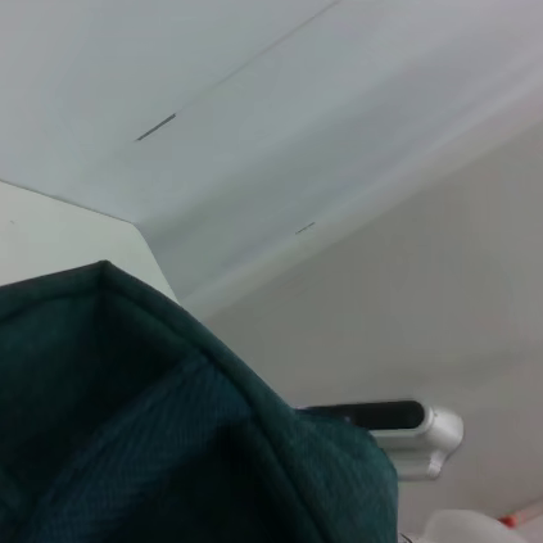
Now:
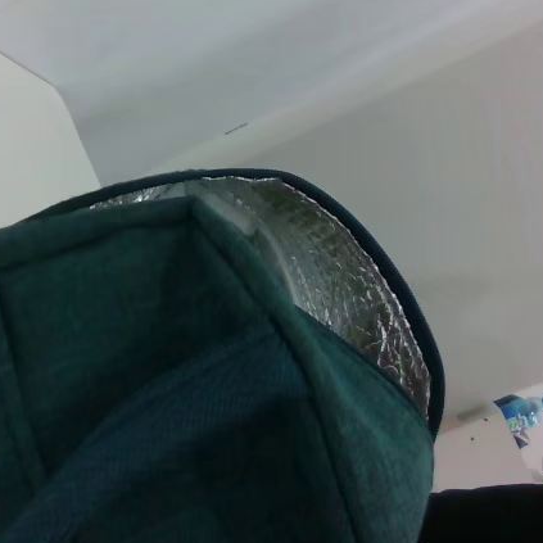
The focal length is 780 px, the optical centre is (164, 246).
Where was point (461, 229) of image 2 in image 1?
[541, 300]
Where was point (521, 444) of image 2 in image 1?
out of view
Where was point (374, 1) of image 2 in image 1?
[414, 110]
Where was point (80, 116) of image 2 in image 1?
[157, 240]
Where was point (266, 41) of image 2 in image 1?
[318, 157]
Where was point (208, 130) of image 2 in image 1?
[277, 233]
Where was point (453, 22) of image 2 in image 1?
[499, 111]
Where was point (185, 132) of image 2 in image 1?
[255, 239]
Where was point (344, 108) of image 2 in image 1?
[408, 196]
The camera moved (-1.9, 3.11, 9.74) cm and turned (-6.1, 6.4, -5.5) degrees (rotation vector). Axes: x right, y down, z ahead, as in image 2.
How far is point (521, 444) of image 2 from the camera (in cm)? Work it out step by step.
In image 1: out of view, so can't triangulate
Estimated depth ≈ 155.9 cm
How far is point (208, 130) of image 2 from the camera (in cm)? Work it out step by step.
In image 1: (277, 233)
Lens distortion: small
With the camera's turn undone = (277, 233) rotated by (6.1, -6.4, 5.5) degrees = (194, 157)
Disparity in y = 157 − 130 = 27 px
Pixels from centre = 157 − 246 = -89 px
Depth = (focal length × move down − pixels from centre × move ahead) ÷ disparity = (780 × 3.11 − (-89) × 9.74) ÷ 27 = (2425.8 − (-866.86)) ÷ 27 = 3292.66 ÷ 27 = 122.0 cm
